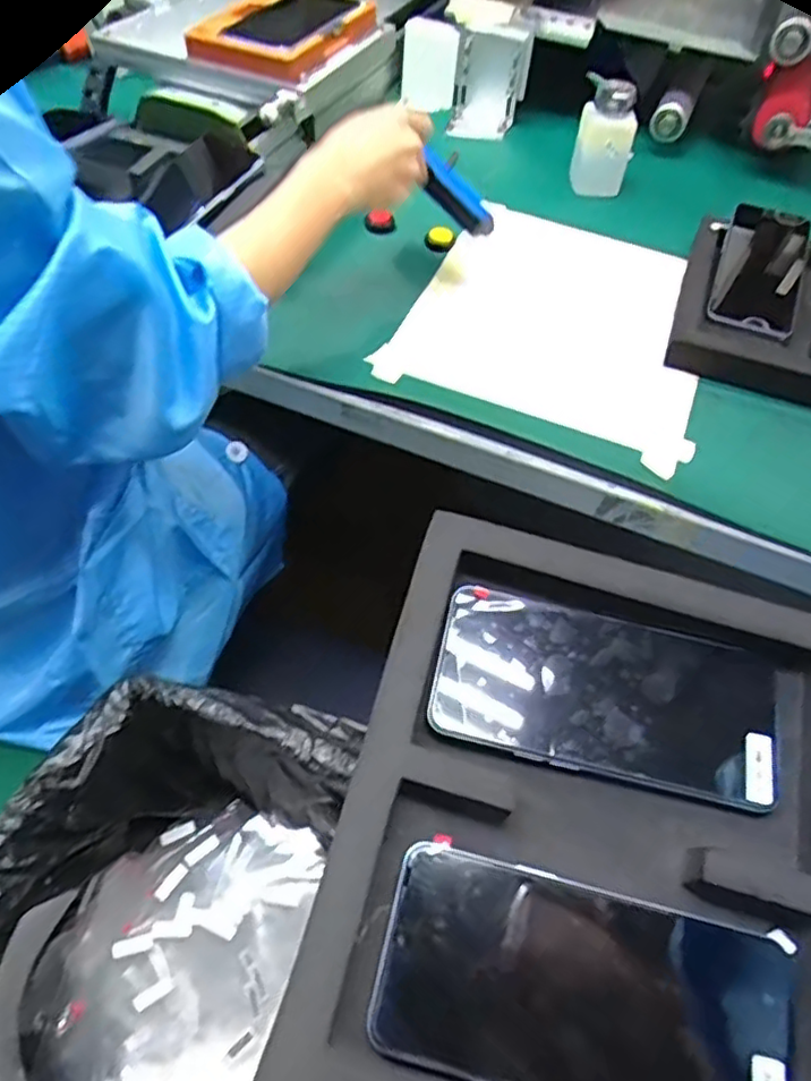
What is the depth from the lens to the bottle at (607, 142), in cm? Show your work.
Edge pixels: (617, 78), (593, 198)
Real size across the view ~ 14.6 cm
Size in pixels = sqrt((617 - 593)**2 + (198 - 78)**2) = 122 px
Focal length ~ 700 px
Depth = focal length * real size / size in pixels = 700 * 14.6 / 122 = 83.8 cm
